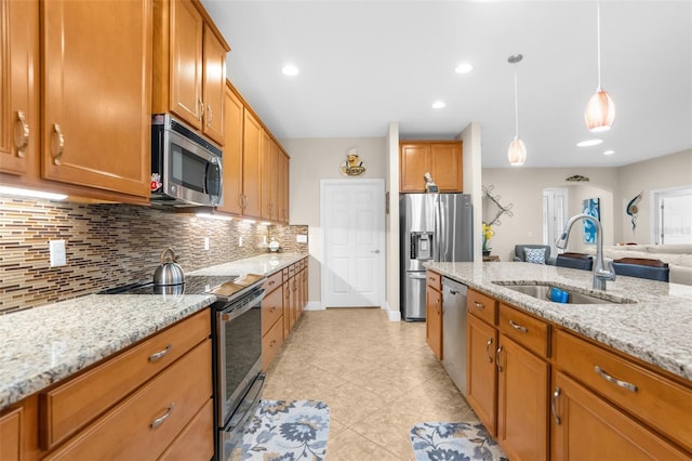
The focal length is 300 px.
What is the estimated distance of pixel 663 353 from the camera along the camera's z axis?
705mm

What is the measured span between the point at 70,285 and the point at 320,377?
5.89ft

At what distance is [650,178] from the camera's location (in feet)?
20.6

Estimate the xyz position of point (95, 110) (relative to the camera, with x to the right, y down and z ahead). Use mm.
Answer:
(-883, -422, 1052)

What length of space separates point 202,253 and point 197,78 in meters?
1.42

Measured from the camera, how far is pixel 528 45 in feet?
7.88

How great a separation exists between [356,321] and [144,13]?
355 cm

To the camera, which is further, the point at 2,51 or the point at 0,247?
the point at 0,247

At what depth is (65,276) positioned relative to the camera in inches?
50.1

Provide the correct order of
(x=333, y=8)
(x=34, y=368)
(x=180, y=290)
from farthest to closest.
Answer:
(x=333, y=8)
(x=180, y=290)
(x=34, y=368)

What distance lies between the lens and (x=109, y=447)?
0.80 metres

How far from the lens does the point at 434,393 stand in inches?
86.7

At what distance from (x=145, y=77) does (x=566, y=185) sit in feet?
27.7

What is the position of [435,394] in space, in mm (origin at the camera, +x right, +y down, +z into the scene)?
(655, 1203, 2189)

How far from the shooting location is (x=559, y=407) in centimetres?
107

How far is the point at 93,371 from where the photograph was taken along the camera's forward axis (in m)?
0.75

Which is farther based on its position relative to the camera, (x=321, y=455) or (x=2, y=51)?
(x=321, y=455)

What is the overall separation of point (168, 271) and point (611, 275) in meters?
2.34

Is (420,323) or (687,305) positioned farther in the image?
(420,323)

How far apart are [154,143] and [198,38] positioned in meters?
0.75

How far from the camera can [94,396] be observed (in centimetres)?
75

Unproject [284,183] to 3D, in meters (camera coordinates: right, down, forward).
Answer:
(-0.88, -0.68, 4.28)

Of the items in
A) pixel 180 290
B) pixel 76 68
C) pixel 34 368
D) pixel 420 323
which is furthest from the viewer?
pixel 420 323
